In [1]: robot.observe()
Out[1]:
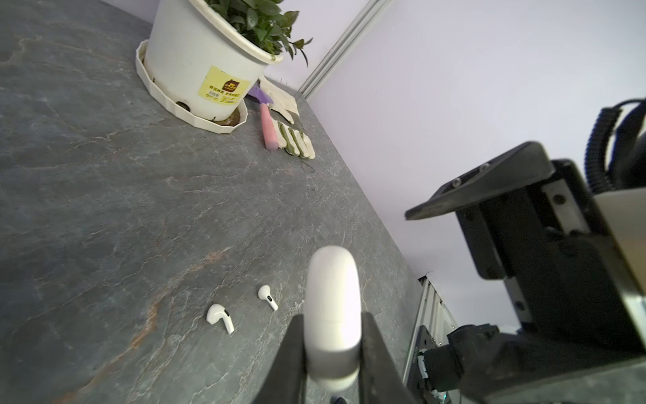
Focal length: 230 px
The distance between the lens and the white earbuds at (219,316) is 0.222 m.
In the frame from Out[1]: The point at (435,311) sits 0.632 m from the camera.
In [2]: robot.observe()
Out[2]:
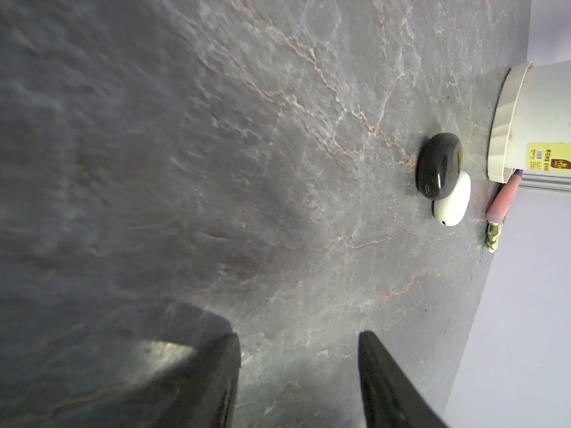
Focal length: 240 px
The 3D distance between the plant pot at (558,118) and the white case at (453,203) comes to 0.218 m.
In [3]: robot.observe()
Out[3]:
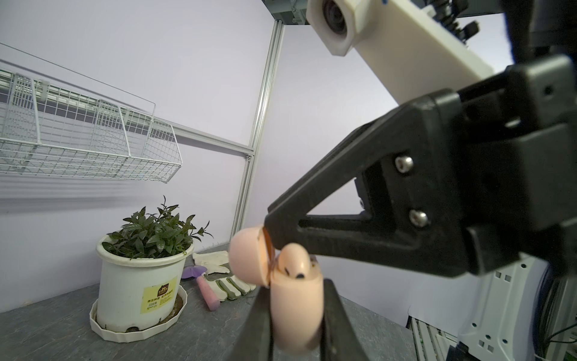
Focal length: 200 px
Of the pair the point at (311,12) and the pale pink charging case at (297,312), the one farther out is the point at (311,12).
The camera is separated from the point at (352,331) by 0.066 m.
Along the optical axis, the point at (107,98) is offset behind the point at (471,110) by 0.390 m.
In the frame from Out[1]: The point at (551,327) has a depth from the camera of 0.125 m.
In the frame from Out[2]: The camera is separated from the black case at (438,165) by 0.172 m.
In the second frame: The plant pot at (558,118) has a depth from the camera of 0.282 m.
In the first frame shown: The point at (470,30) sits 0.600 m from the camera.
